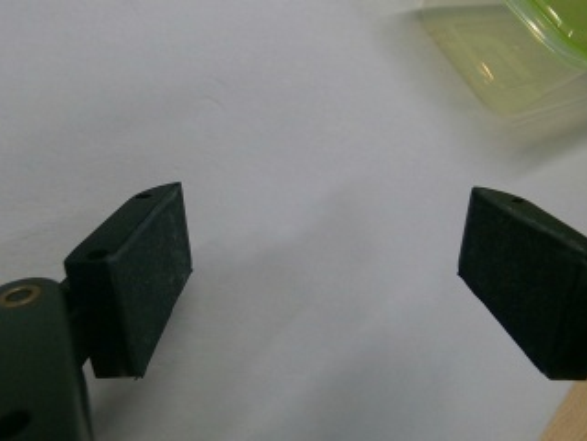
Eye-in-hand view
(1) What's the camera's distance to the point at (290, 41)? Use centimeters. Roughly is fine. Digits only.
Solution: 18
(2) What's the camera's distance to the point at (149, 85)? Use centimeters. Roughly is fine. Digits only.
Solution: 14
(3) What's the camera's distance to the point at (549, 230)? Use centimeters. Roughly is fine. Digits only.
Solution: 8
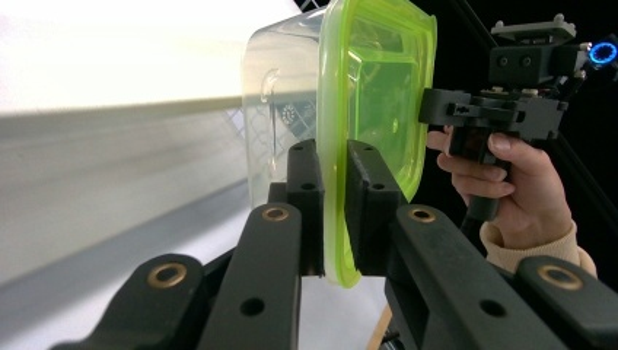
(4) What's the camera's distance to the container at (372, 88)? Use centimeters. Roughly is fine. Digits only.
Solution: 20
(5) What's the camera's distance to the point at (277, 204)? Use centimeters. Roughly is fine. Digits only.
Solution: 8
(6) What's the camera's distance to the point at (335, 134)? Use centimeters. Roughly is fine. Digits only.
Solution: 11
